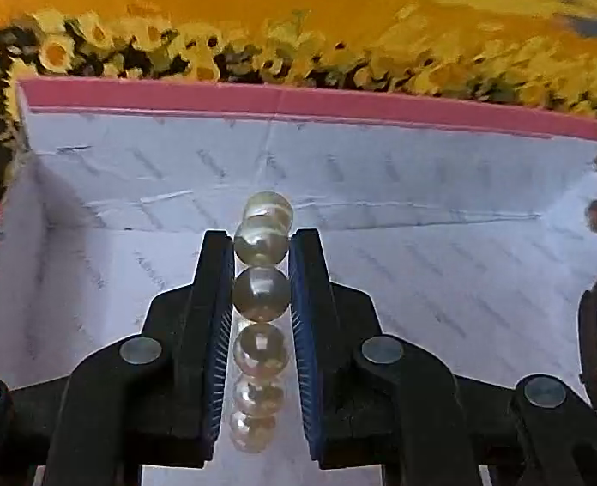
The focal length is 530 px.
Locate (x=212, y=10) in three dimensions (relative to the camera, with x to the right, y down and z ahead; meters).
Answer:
(-0.032, -0.086, 0.183)

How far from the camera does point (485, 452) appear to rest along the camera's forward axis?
75mm

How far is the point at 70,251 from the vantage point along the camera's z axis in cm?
22.7

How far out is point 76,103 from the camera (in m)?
0.173

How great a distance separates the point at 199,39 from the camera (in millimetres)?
191

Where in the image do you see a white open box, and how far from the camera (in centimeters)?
[431, 283], 26.2 centimeters

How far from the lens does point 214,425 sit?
82mm

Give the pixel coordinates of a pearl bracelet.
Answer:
[262,295]

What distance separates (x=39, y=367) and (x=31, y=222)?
0.198 feet

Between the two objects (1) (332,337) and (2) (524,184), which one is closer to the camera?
(1) (332,337)

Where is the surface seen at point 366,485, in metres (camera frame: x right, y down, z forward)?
(0.028, 0.099, 0.197)

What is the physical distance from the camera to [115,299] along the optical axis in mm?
220

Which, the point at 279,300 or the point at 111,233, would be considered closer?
the point at 279,300

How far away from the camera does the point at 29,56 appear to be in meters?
0.182

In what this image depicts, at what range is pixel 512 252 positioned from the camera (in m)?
0.286

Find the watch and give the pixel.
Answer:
(593, 335)

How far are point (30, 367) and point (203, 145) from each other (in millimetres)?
116

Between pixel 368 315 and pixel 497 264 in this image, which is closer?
pixel 368 315

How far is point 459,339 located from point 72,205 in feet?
0.624
